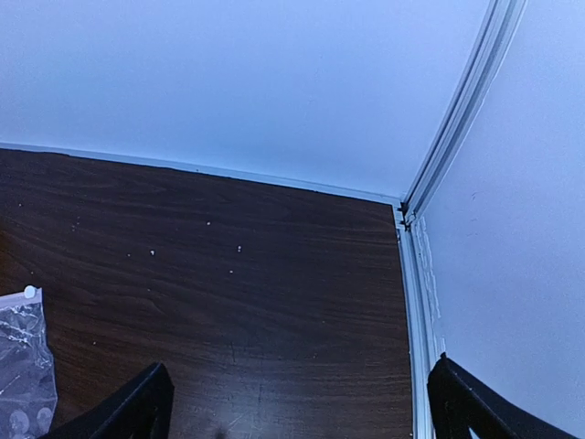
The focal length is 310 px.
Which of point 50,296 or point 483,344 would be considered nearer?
point 483,344

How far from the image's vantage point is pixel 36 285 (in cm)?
29.4

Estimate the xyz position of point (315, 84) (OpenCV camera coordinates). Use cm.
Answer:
(2.5, -17.8, 39.0)

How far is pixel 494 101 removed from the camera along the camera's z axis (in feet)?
1.06

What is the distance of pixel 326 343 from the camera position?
32.0 cm

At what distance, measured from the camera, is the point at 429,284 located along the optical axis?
15.55 inches

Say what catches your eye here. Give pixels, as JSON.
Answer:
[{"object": "bag", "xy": [23, 367]}]

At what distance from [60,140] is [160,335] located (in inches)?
18.01

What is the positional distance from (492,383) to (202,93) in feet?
1.65

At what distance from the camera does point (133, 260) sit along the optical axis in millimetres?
351

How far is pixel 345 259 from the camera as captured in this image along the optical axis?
0.40 meters

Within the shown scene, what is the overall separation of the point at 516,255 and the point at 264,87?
369mm

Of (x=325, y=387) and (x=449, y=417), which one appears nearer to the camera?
(x=449, y=417)

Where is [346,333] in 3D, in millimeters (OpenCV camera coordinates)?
(56, 130, 331)

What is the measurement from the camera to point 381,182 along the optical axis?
497mm

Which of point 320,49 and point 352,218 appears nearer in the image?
point 320,49

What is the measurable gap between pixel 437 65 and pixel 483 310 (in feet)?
1.01

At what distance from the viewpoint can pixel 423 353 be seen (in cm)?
32.2
